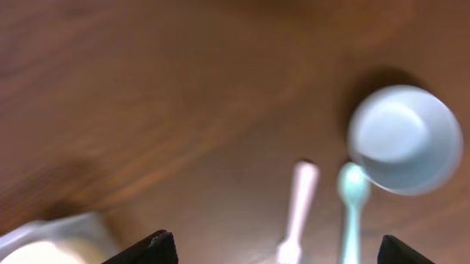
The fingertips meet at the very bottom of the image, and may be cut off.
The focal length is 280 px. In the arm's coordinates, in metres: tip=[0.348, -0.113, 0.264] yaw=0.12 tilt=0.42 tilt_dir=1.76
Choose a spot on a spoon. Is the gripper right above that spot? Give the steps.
Spoon: pixel (355, 184)
Going straight down, the gripper lands at: (280, 179)
Error right in the image ≈ 0.096 m
Error up in the image ≈ -0.006 m
Image right, in the arm's axes = (cos(yaw), sin(yaw)) = (cos(0.12), sin(0.12)) = (0.993, 0.120)
Image up, in the arm's axes = (-sin(yaw), cos(yaw)) = (-0.120, 0.993)
Move = error right × image right + error up × image up = 0.096 × (0.993, 0.120) + (-0.006) × (-0.120, 0.993) = (0.096, 0.006) m
New position = tip + move = (0.348, -0.113) + (0.096, 0.006) = (0.444, -0.107) m
Distance to move = √(0.096² + 0.006²) = 0.096 m
Lined up (within 0.02 m)? 0.096 ≥ 0.02, so no
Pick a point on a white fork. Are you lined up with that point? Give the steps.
White fork: pixel (306, 172)
Going straight down, the gripper lands at: (280, 179)
Error right in the image ≈ 0.033 m
Error up in the image ≈ 0.009 m
Image right, in the arm's axes = (cos(yaw), sin(yaw)) = (cos(0.12), sin(0.12)) = (0.993, 0.120)
Image up, in the arm's axes = (-sin(yaw), cos(yaw)) = (-0.120, 0.993)
Move = error right × image right + error up × image up = 0.033 × (0.993, 0.120) + 0.009 × (-0.120, 0.993) = (0.032, 0.013) m
New position = tip + move = (0.348, -0.113) + (0.032, 0.013) = (0.380, -0.100) m
Distance to move = √(0.032² + 0.013²) = 0.035 m
Lined up (within 0.02 m)? 0.035 ≥ 0.02, so no
